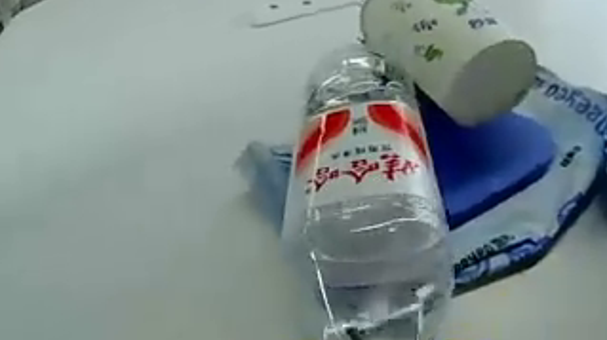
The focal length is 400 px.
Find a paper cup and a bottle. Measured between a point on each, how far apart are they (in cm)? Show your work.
Paper cup: pixel (427, 23), depth ≈ 18.1 cm
Bottle: pixel (368, 228), depth ≈ 11.3 cm
Gap across the image ≈ 9.3 cm
Depth gap = 18.1 − 11.3 = 6.8 cm
Distance = √(gap across the image² + depth gap²) = √(9.3² + 6.8²) = 11.5 cm
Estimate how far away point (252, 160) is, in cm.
19.5
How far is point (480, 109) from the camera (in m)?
0.19
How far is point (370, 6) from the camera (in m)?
0.20
